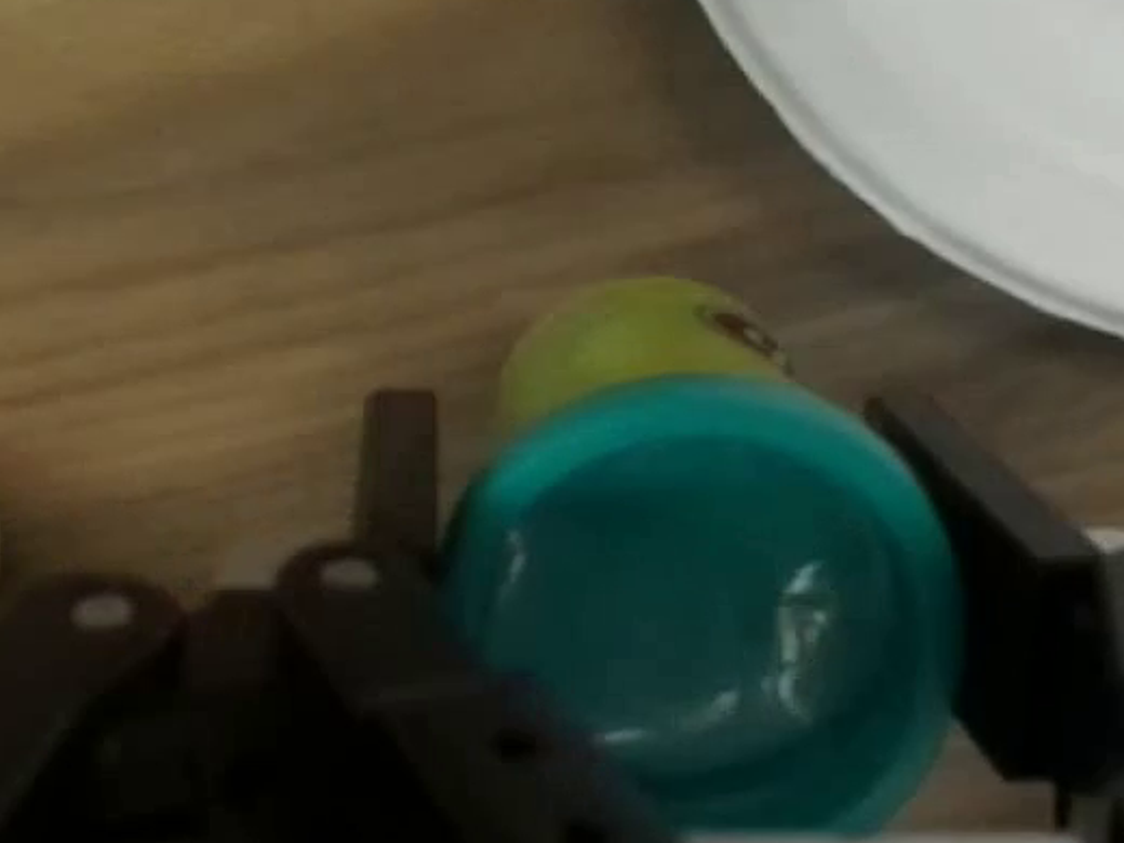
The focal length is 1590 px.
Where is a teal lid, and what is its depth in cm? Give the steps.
Pixel: (703, 571)
Edges: (539, 427), (930, 764)
Size in the image = sqrt((930 - 539)^2 + (764 - 427)^2) = 516 px
Actual size: about 4.8 cm
Distance from the camera = focal length * actual size / size in the image = 1590 * 4.8 / 516 = 14.8 cm
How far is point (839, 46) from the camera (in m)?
0.204
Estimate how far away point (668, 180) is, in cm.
23.1
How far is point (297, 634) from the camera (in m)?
0.117
